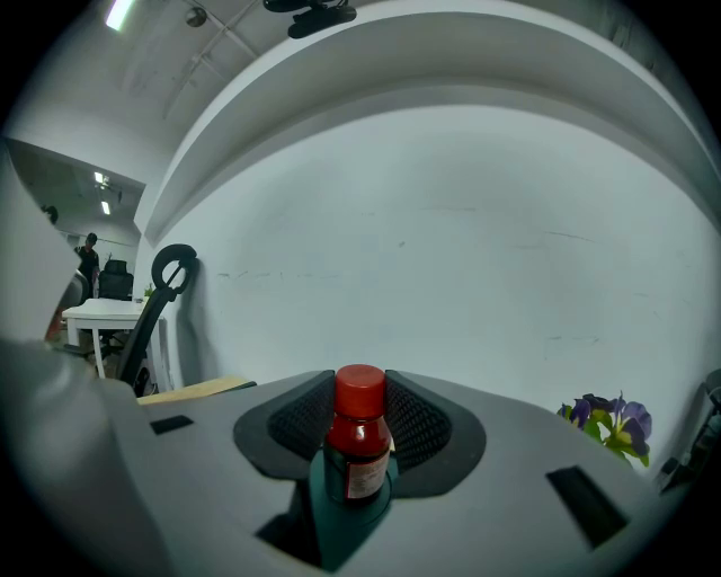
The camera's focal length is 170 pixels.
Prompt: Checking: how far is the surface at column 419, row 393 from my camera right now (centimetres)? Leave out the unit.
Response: 7.9

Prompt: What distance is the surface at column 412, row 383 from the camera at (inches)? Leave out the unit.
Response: 3.6

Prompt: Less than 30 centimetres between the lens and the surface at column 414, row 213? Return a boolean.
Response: True

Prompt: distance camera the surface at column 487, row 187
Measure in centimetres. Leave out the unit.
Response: 18.8

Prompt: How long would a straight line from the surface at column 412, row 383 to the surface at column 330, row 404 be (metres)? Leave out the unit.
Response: 0.057

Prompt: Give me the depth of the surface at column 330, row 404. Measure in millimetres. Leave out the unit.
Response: 102

